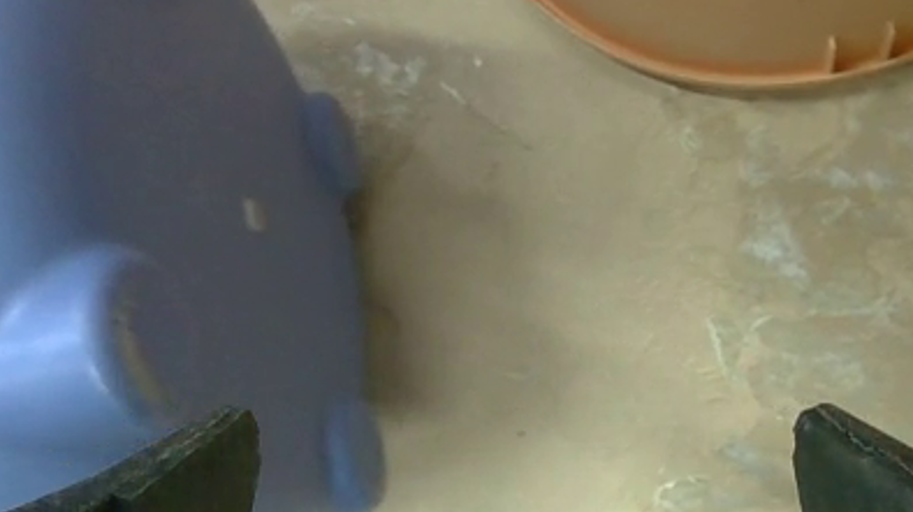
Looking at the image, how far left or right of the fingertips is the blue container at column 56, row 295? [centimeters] 9.0 cm left
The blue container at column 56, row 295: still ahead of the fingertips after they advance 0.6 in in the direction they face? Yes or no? yes
